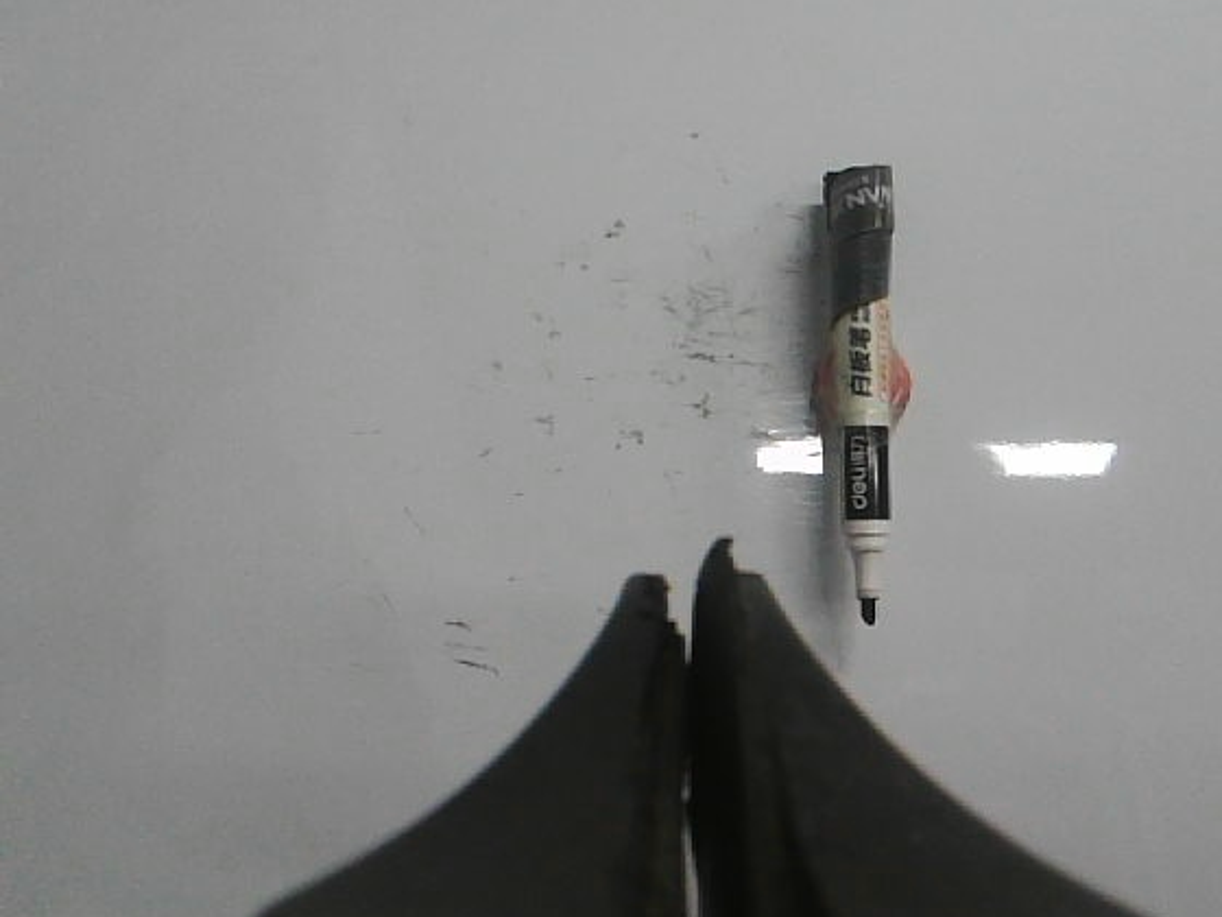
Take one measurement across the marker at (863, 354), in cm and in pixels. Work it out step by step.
Real size: about 13.7 cm
Edge pixels: (863, 167), (863, 618)
Size in the image = 618 - 167 = 451 px
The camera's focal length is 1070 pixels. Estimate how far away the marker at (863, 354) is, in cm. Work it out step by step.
Depth = focal length * real size / size in the image = 1070 * 13.7 / 451 = 32.5 cm
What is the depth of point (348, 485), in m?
0.34
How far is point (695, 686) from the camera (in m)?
0.12
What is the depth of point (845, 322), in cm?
32.8
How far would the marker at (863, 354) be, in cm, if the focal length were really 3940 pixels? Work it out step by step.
Depth = focal length * real size / size in the image = 3940 * 13.7 / 451 = 119.7 cm
